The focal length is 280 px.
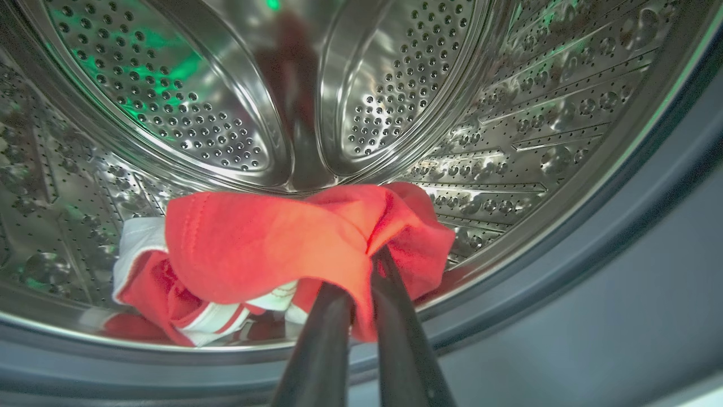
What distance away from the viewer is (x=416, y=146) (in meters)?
0.375

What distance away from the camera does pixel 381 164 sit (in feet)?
1.263
